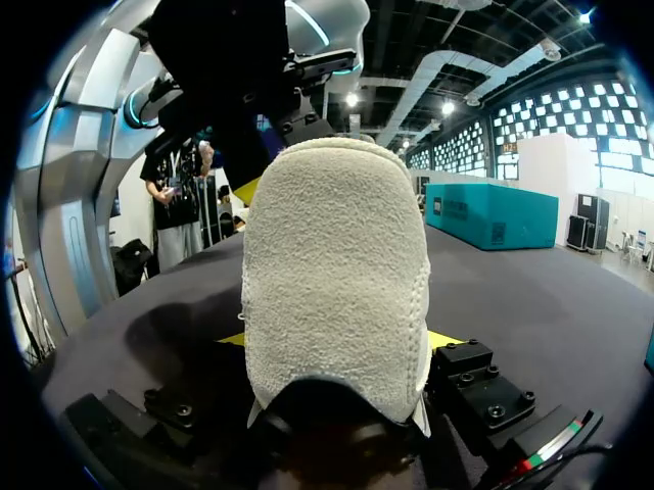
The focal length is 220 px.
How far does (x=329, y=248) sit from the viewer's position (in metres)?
0.066

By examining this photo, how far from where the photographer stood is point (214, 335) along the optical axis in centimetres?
15.8

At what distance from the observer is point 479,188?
0.376 meters

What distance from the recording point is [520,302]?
0.180m

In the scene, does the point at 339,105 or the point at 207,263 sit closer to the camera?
the point at 207,263

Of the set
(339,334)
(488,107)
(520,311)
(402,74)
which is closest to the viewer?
(339,334)

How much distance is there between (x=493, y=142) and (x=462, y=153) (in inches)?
46.55

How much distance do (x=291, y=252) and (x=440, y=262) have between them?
31.6 centimetres

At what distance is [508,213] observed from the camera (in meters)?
0.356

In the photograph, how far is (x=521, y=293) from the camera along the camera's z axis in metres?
0.198

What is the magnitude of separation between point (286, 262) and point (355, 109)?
7720 mm

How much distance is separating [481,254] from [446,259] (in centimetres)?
9.6

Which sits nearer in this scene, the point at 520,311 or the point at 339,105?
the point at 520,311

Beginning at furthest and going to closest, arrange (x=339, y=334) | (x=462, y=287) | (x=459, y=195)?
(x=459, y=195) → (x=462, y=287) → (x=339, y=334)

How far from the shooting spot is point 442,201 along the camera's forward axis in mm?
566

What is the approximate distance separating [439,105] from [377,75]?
229.8 centimetres

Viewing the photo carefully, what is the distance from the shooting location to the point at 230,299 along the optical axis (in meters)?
0.226

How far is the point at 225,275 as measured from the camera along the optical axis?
30.0 centimetres

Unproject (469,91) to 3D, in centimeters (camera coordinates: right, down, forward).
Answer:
(381.6, -474.0, 418.3)

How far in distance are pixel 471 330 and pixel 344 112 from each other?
776.6 centimetres

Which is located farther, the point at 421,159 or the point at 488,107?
the point at 421,159

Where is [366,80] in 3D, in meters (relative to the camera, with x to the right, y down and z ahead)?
(0.712, -4.781, 4.592)

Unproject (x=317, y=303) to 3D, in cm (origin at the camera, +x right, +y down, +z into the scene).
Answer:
(-0.7, 1.6, 6.3)
